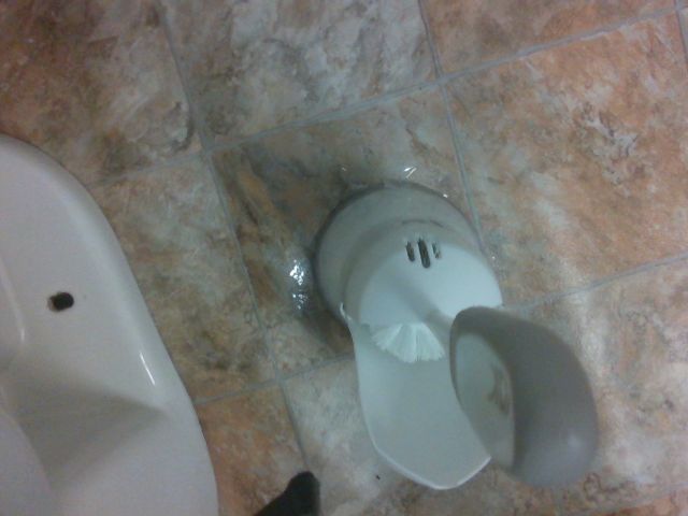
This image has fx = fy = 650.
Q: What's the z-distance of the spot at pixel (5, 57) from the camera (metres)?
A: 0.525m.
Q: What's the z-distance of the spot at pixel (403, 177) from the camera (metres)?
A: 0.545m.
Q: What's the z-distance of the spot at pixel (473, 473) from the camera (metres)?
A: 0.399m.
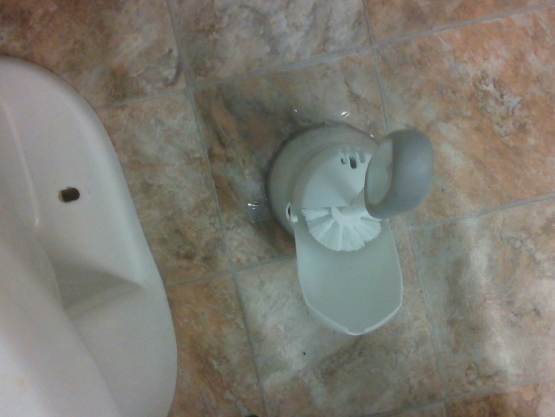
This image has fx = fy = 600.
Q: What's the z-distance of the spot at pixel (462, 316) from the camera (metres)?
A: 0.665m.
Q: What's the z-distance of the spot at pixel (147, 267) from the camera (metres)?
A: 0.651m.
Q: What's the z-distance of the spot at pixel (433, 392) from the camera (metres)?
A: 0.674m.
